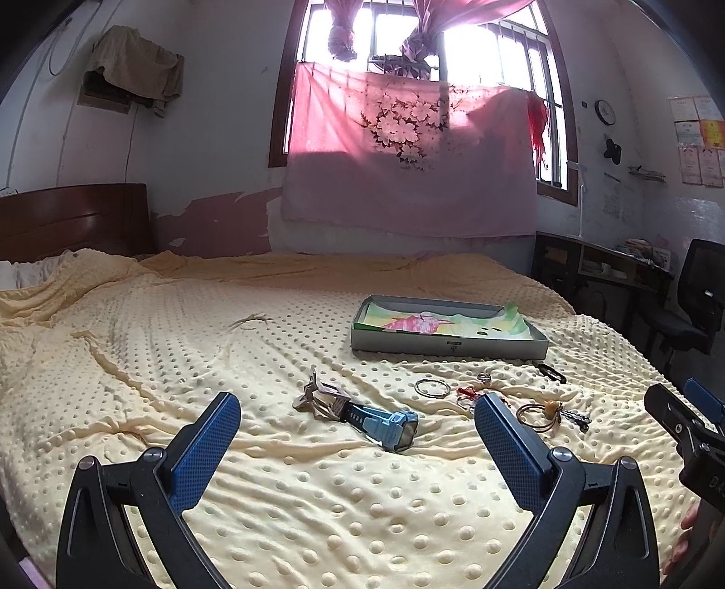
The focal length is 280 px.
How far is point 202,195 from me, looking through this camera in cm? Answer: Approximately 129 centimetres.
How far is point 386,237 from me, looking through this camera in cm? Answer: Approximately 132 centimetres.
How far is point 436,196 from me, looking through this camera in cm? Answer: Approximately 122 centimetres.
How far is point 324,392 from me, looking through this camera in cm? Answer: Approximately 30 centimetres.
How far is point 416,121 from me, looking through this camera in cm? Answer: Approximately 112 centimetres.
